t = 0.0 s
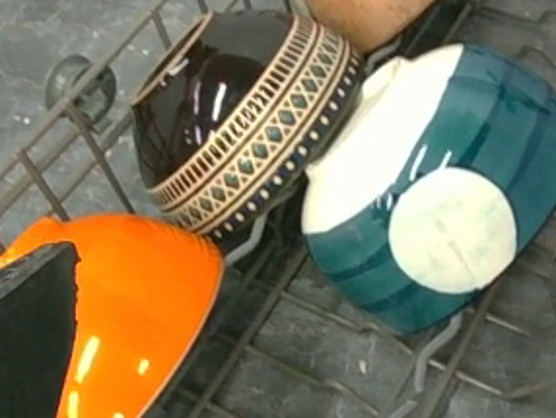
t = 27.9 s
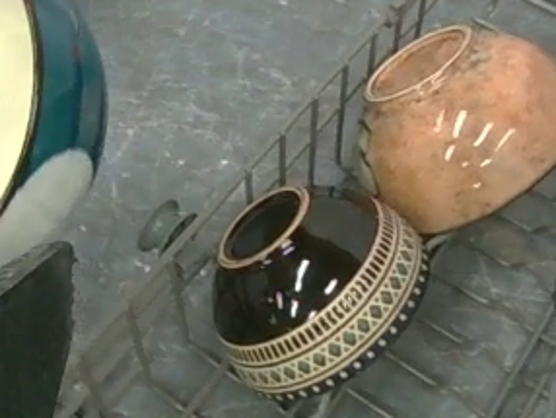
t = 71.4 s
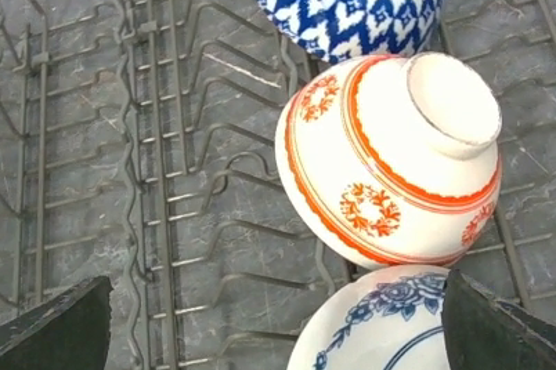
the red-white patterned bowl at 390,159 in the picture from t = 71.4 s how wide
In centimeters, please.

~9.5 centimeters

